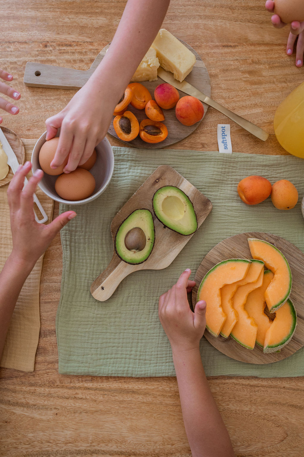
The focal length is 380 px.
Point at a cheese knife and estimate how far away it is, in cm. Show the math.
Location: (212, 103)
Opposite edges: (157, 70), (267, 137)
Span in pixels = √((267 - 157)² + (137 - 70)²) = 129 px
Real span ≈ 22.2 cm
Distance from the camera = focal length × real span / span in pixels = 380 × 22.2 / 129 = 65.4 cm
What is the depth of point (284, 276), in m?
0.60
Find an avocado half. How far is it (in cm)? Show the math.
Location: (136, 237)
Opposite edges: (127, 262), (144, 209)
Span in pixels = √((144 - 127)² + (262 - 209)²) = 56 px
Real span ≈ 8.6 cm
Distance from the camera = focal length × real span / span in pixels = 380 × 8.6 / 56 = 58.4 cm
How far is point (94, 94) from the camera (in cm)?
48.1
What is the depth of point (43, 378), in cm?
59.6
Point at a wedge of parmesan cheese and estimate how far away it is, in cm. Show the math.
Location: (173, 55)
Opposite edges: (157, 33), (187, 74)
Span in pixels = √((187 - 157)² + (74 - 33)²) = 51 px
Real span ≈ 8.4 cm
Distance from the camera = focal length × real span / span in pixels = 380 × 8.4 / 51 = 62.6 cm
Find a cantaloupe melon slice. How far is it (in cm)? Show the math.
Location: (244, 318)
Opposite edges: (242, 345), (253, 260)
Span in pixels = √((253 - 242)² + (345 - 260)²) = 86 px
Real span ≈ 13.2 cm
Distance from the camera = focal length × real span / span in pixels = 380 × 13.2 / 86 = 58.3 cm
